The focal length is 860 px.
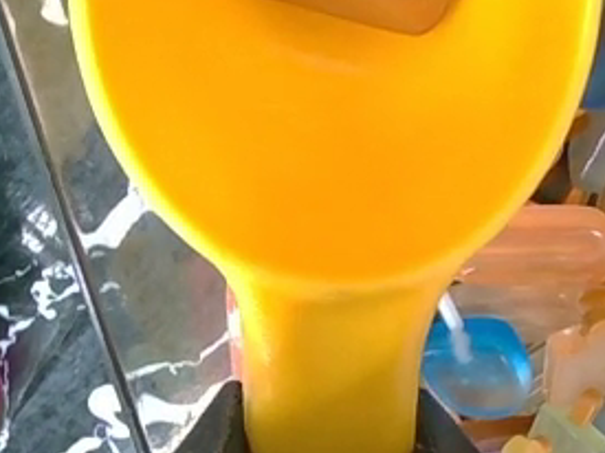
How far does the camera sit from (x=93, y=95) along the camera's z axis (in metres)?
0.098

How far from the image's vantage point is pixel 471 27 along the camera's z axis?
11.6 cm

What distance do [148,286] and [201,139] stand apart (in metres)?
0.089

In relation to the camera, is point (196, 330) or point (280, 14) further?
point (196, 330)

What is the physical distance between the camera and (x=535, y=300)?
150 mm

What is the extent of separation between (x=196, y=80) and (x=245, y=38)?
1.2 centimetres

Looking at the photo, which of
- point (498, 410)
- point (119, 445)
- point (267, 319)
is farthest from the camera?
point (119, 445)

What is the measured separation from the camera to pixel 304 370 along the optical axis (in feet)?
0.344

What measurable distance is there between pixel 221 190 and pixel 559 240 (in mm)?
65

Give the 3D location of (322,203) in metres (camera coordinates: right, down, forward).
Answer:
(0.002, -0.003, 0.107)

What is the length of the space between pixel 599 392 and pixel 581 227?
38mm

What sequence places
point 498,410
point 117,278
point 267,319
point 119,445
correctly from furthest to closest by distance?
1. point 119,445
2. point 117,278
3. point 498,410
4. point 267,319

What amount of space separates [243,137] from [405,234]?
0.96 inches

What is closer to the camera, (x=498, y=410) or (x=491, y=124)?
(x=491, y=124)

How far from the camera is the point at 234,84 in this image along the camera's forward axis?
114 millimetres

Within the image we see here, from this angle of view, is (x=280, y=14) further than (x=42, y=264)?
No

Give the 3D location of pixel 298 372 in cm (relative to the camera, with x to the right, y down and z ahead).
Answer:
(-0.1, 1.8, 10.5)

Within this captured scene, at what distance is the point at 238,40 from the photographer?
11.7 cm

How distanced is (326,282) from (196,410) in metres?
0.122

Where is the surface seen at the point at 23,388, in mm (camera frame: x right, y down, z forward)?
(-70, 40, 215)

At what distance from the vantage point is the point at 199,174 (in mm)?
104

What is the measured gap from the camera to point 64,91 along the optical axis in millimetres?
164

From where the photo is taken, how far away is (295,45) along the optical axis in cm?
12.1
